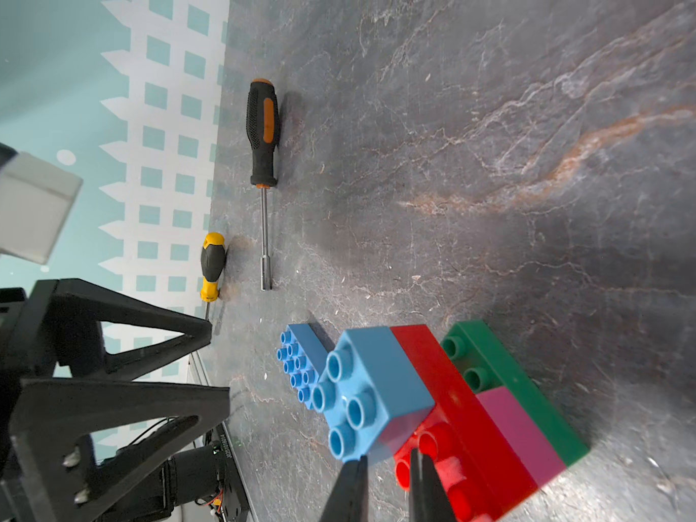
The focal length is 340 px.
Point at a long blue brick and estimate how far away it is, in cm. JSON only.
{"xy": [371, 396], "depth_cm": 10.2}
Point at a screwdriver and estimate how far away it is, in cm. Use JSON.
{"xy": [263, 102], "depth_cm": 33.2}
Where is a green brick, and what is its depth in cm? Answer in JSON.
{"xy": [472, 345], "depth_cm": 14.3}
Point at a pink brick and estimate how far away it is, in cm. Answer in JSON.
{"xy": [519, 429], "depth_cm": 11.6}
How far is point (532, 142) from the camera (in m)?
0.14
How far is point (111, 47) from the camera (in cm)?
48.7
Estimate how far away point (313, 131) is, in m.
0.29
